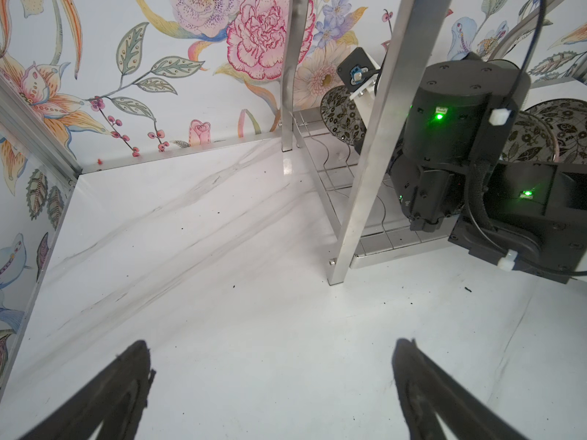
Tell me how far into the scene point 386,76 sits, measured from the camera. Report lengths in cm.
13.7 centimeters

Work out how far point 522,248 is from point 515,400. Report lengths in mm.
188 millimeters

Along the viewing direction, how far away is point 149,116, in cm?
45.7 centimeters

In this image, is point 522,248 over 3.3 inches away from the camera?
Yes

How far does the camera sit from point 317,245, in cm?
37.7 centimeters

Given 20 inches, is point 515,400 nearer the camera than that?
Yes

